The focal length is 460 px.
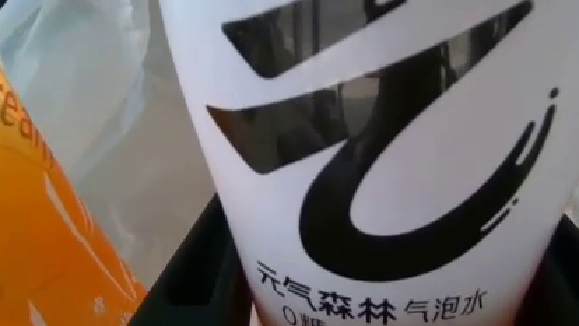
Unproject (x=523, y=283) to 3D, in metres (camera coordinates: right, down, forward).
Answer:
(0.042, 0.021, 0.077)

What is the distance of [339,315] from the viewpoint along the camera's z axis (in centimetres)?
7.4

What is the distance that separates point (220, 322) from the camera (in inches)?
3.05

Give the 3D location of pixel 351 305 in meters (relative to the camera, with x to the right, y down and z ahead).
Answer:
(0.010, 0.023, 0.072)

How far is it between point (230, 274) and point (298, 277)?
19 millimetres

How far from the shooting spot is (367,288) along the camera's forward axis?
0.225 feet

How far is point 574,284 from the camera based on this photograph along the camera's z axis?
8.0cm

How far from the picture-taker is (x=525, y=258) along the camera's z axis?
0.228 ft

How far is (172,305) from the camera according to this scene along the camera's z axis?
3.19 inches

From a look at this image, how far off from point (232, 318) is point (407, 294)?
33 millimetres

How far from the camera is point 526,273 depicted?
0.07 metres

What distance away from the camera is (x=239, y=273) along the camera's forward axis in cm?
8.9

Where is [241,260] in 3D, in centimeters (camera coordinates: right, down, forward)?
(-0.9, 1.9, 8.7)

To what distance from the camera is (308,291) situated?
7.4 centimetres
